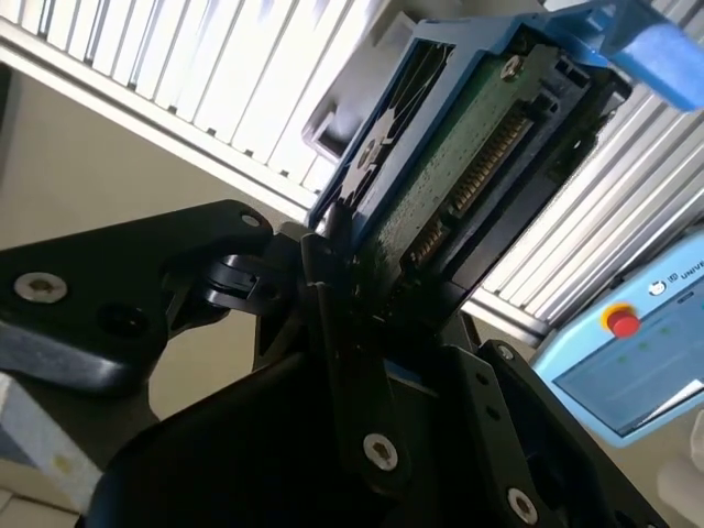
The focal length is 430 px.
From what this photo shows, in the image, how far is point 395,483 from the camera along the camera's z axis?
0.06 metres

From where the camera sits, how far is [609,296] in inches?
18.62

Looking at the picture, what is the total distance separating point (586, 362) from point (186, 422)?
0.55 metres

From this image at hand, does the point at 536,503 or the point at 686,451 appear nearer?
the point at 536,503

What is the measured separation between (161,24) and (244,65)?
0.254 ft

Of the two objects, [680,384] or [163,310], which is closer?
[163,310]

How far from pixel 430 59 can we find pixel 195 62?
31.9 centimetres

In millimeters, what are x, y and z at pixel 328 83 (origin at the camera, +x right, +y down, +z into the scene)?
(-23, -172, 402)

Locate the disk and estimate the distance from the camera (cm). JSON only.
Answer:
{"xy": [462, 165], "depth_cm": 9.7}

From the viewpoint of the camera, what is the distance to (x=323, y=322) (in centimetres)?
8.4

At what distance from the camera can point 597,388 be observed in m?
0.53

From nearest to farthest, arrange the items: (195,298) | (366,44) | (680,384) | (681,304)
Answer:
1. (195,298)
2. (366,44)
3. (681,304)
4. (680,384)

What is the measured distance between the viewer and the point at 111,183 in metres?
1.31

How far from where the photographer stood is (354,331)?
87mm

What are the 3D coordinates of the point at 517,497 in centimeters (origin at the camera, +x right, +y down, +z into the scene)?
(2.6, 3.6, 6.7)

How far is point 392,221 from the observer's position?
4.60 inches

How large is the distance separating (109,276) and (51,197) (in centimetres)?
155.8

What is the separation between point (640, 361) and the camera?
0.51 m
